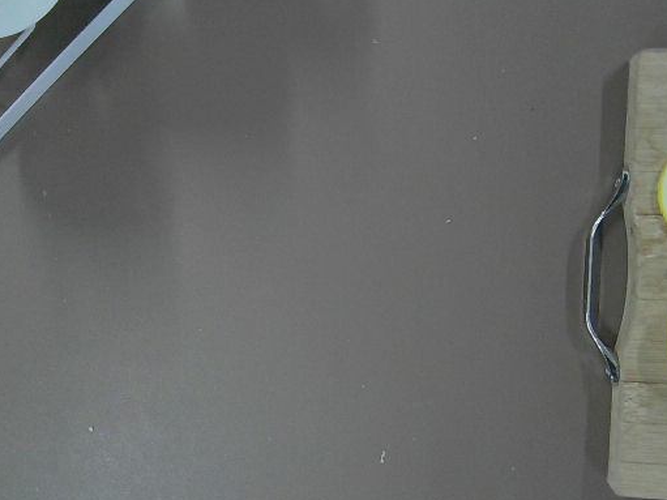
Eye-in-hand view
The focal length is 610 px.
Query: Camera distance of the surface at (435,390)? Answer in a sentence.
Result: The surface at (435,390) is at a depth of 35.0 centimetres.
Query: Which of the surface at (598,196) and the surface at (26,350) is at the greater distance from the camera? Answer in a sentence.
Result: Given the surface at (598,196) and the surface at (26,350), the farther one from the lens is the surface at (26,350).
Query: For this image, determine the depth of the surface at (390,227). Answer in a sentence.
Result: Measured from the camera, the surface at (390,227) is 34.8 centimetres away.
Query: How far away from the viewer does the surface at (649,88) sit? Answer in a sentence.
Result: From where the picture was taken, the surface at (649,88) is about 31.2 centimetres away.
